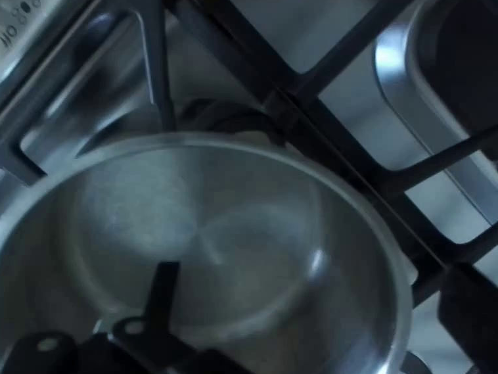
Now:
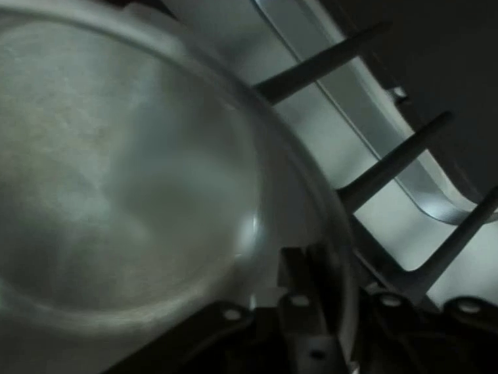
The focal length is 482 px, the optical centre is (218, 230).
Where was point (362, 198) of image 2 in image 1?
[481, 251]
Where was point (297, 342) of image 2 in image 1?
on the gripper
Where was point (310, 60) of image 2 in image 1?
[445, 152]
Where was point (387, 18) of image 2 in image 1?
[494, 108]
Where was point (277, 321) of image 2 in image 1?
on the gripper
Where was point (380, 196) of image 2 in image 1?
hidden
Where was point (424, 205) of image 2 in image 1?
out of view
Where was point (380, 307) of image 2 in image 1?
on the gripper
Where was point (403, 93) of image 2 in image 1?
out of view
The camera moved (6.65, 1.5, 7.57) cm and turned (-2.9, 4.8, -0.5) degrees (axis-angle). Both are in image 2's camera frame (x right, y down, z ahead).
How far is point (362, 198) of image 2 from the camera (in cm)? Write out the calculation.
Same point in image 1: (481, 251)
Lens distortion: small
With the camera's turn undone = (481, 251) rotated by (2.9, -4.8, 0.5) degrees = (430, 228)
Parallax in x = 430 − 362 = 68 px
Pixels from centre = 430 − 218 = 212 px
Depth = (focal length × move right − pixels from centre × move ahead) ÷ parallax = (482 × 6.65 − 212 × 7.57) ÷ 68 = (3205.3 − 1604.84) ÷ 68 = 1600.46 ÷ 68 = 23.5 cm
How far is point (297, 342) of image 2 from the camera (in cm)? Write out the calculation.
Same point in image 1: it moves with the camera, so can't triangulate
Depth by eye ≈ 10.2 cm
